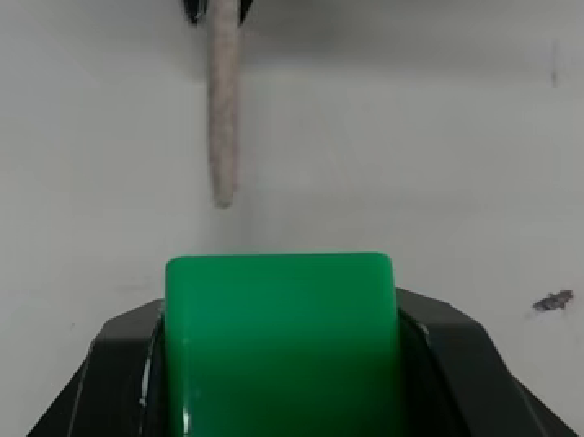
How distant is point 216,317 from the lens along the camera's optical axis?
7.7cm

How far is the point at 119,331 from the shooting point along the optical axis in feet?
0.260

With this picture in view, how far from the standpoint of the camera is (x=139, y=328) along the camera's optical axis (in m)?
0.080

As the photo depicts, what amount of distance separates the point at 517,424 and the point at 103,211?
0.074 m

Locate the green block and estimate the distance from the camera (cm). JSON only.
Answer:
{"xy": [287, 374], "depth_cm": 7.5}

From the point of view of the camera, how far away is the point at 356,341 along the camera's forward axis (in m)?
0.077

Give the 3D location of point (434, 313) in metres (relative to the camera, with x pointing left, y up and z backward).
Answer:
(-0.018, -0.012, -0.084)

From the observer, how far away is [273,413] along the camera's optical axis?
0.073 m

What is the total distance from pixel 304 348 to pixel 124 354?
21mm

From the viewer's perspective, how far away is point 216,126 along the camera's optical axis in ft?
0.349

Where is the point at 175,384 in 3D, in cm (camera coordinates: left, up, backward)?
(1.4, -2.0, -7.4)

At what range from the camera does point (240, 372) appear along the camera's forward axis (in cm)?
7.5

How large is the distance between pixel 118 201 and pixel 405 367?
5.8cm

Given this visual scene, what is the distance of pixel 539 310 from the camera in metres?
0.114
